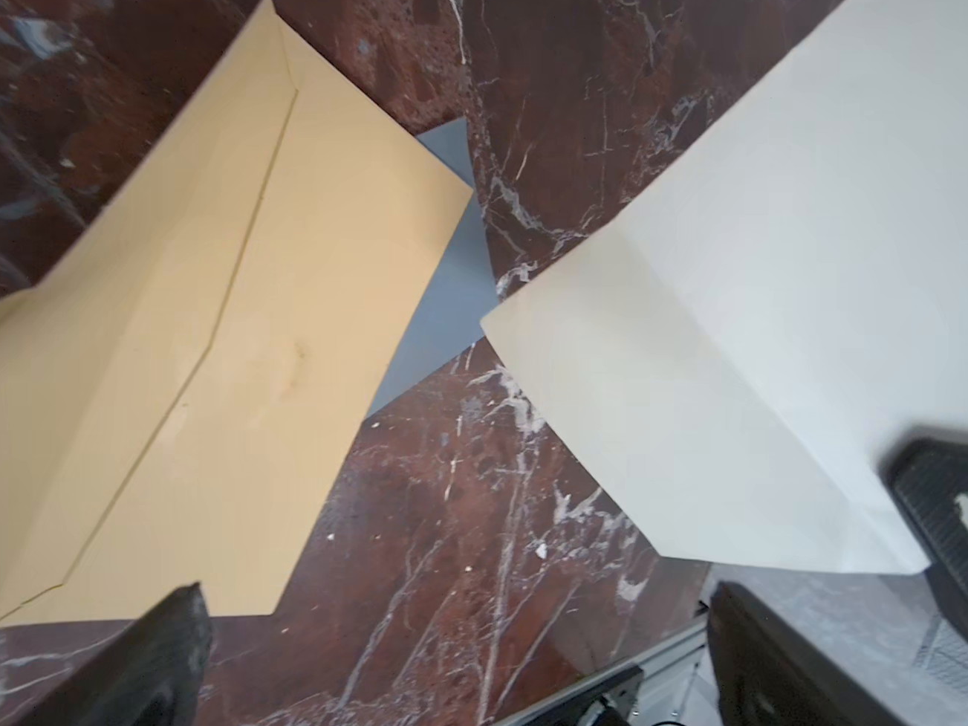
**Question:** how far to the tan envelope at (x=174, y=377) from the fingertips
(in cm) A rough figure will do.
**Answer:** 15

